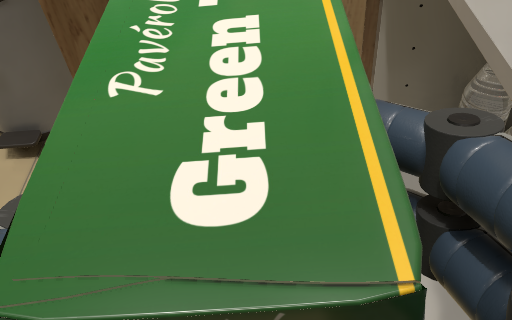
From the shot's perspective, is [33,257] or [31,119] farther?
[31,119]

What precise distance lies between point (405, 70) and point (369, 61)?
53mm

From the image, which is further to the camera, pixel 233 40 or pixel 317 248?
pixel 233 40

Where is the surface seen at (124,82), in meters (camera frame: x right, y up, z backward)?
(-0.028, 0.016, -0.098)

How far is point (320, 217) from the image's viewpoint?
0.069 meters

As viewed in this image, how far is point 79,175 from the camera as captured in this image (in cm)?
7.9

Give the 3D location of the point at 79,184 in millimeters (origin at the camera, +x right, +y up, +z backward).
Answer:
(-29, -4, -77)

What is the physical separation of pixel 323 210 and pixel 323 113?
0.023 m

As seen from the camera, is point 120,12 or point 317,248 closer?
point 317,248

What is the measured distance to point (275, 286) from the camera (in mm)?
62

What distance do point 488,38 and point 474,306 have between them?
0.301 meters

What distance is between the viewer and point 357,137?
0.264ft

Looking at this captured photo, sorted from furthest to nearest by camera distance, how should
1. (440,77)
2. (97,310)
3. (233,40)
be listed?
(440,77)
(233,40)
(97,310)

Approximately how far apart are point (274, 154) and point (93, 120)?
37mm

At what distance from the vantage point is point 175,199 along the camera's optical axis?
2.89 inches

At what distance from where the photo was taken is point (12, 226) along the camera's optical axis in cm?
7.2

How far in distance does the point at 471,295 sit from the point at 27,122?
1131 millimetres

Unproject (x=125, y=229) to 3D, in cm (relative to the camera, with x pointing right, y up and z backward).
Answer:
(-2.0, -1.0, -7.0)

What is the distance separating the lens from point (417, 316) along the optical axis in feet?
0.208

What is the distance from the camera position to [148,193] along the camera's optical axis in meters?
0.075

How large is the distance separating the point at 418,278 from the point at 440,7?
2.059 ft

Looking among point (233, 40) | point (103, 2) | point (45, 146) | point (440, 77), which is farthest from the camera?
point (440, 77)

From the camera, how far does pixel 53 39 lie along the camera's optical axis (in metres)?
1.011
